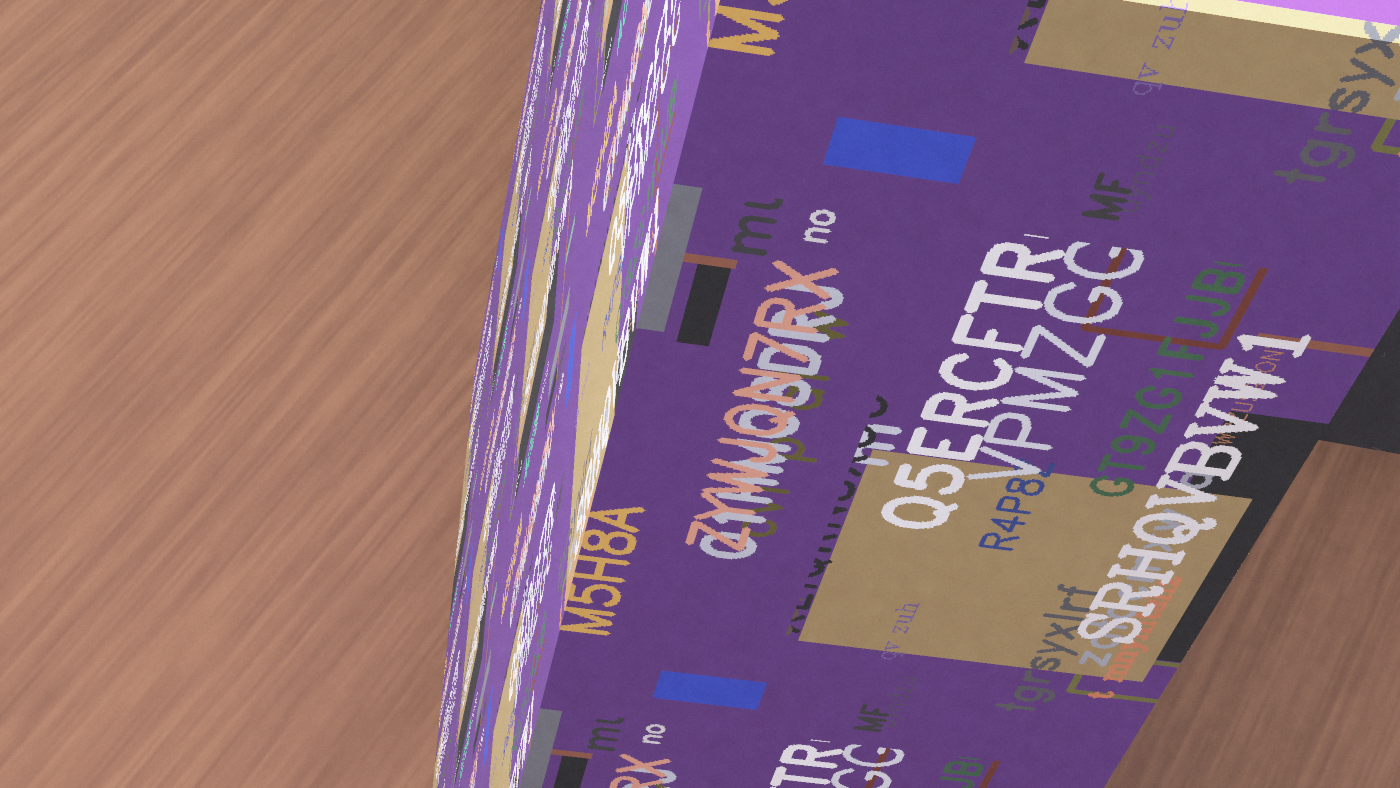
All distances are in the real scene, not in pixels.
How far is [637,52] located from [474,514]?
0.21 meters

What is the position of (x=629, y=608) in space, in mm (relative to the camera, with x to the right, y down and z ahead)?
(-6, 19, 221)

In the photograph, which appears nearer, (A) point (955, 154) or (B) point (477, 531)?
(A) point (955, 154)

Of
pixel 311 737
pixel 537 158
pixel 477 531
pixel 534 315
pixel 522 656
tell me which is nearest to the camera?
pixel 522 656

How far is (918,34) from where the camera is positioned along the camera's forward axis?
16.7 centimetres

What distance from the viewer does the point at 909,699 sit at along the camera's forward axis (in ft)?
0.76

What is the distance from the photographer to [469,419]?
0.49 m

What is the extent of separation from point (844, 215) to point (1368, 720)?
1.116 feet

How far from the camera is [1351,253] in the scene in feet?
0.60

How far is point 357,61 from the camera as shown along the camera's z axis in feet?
1.81

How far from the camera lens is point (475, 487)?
1.409 feet

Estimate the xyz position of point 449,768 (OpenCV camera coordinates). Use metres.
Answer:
(-0.039, 0.059, 0.391)

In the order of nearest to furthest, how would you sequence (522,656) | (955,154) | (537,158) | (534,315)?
(955,154) → (522,656) → (534,315) → (537,158)

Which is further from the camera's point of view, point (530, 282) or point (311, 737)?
point (311, 737)

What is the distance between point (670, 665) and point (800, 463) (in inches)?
1.28

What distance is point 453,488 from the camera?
19.06 inches

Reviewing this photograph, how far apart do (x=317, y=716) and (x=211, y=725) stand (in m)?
0.02

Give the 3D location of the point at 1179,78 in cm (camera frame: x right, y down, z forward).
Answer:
(3.3, -2.1, 17.0)

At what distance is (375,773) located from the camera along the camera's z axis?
442 mm

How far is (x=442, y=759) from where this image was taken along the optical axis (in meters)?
0.42

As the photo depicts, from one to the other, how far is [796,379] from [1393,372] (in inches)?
13.65

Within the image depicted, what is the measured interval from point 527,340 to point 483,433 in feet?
0.31

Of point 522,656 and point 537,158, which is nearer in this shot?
point 522,656
